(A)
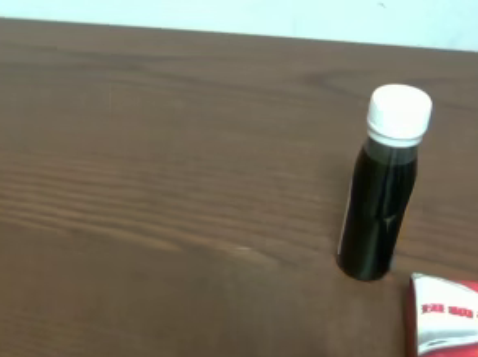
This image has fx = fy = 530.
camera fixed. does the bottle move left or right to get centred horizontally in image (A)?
left
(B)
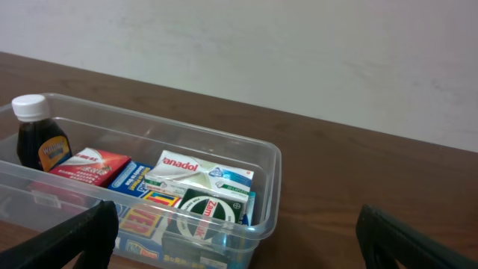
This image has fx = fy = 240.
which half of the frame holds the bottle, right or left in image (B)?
left
